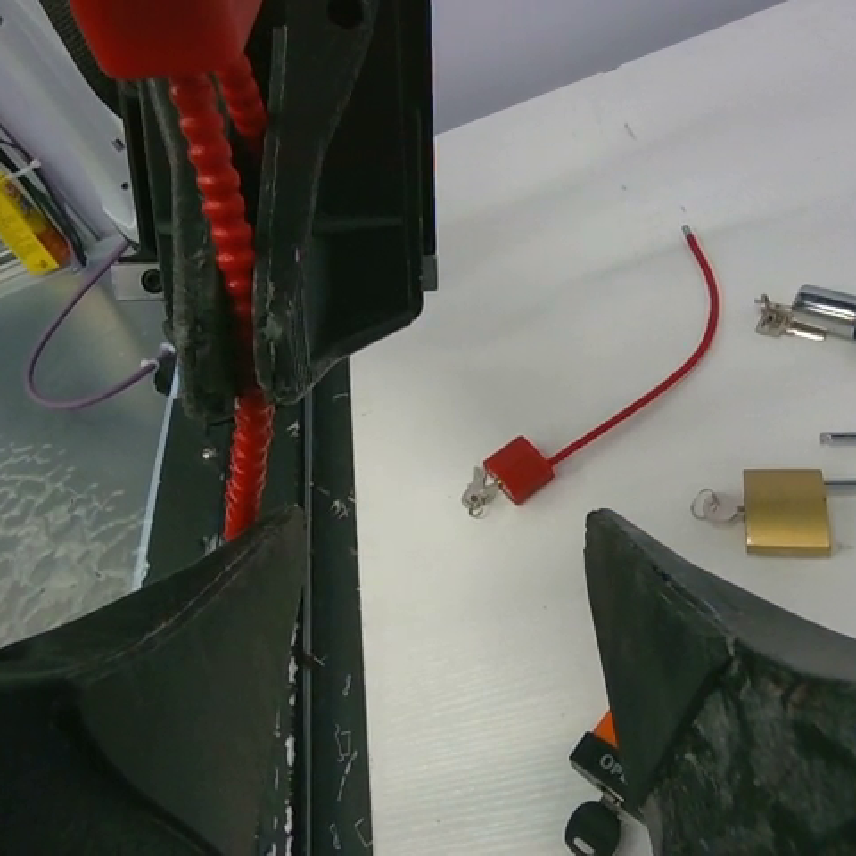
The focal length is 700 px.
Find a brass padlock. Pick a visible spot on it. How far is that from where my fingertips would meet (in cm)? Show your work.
Where the fingertips would meet: pixel (443, 523), depth ≈ 14.9 cm
Brass padlock: pixel (783, 509), depth ≈ 36.0 cm
Forward = object depth − fingertip depth = 36.0 − 14.9 = 21.1 cm
Right of the fingertips ≈ 17.5 cm
Down from the fingertips ≈ 1.9 cm
Total distance = √(forward² + right² + down²) = √(21.1² + 17.5² + 1.9²) = 27.5 cm
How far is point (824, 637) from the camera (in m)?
0.079
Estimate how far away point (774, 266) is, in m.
0.480
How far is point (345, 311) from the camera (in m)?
0.153
